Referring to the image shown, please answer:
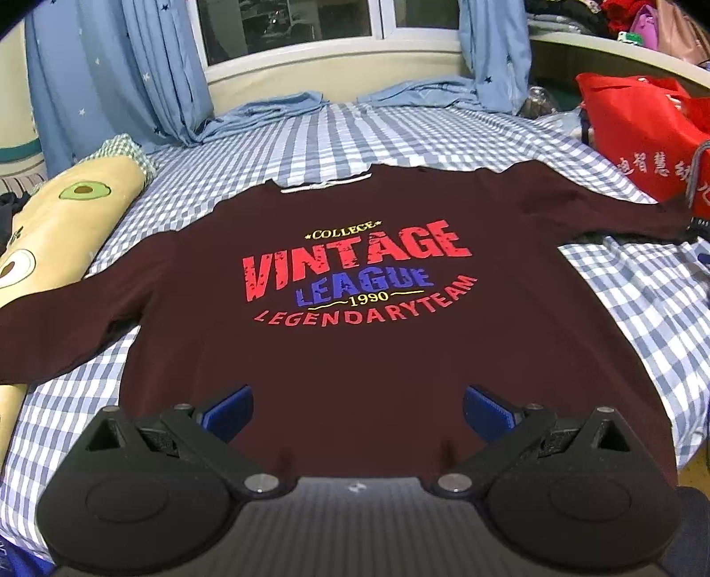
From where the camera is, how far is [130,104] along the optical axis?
2.975 feet

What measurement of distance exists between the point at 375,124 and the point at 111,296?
84.4 cm

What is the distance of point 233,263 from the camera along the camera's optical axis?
1.370ft

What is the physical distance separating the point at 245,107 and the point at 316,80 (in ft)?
1.04

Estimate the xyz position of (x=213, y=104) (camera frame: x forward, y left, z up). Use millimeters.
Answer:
(1094, 617, 860)

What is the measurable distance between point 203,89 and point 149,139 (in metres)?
0.34

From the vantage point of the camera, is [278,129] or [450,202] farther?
[278,129]

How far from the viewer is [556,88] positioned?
0.97 m

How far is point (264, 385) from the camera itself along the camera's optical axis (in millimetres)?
266

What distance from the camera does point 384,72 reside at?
1.14 metres

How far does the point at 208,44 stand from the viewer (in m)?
0.99

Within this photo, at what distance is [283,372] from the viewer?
27.5 cm

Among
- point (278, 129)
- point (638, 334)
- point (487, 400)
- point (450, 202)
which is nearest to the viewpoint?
point (487, 400)

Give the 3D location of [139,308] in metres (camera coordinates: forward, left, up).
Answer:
(0.358, 0.286, -0.001)

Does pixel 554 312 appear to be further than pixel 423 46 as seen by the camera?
No

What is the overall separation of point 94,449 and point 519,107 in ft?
4.52

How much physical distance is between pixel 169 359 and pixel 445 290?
0.30 meters

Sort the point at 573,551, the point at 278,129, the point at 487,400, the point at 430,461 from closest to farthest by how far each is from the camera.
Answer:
1. the point at 573,551
2. the point at 487,400
3. the point at 430,461
4. the point at 278,129

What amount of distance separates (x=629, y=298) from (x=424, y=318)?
0.27 m

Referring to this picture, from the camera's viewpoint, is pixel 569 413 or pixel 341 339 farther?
pixel 341 339

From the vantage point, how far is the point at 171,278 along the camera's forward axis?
1.286ft

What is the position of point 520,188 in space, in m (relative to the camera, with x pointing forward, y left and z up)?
(0.460, -0.258, 0.192)

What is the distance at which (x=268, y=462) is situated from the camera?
21.7 cm
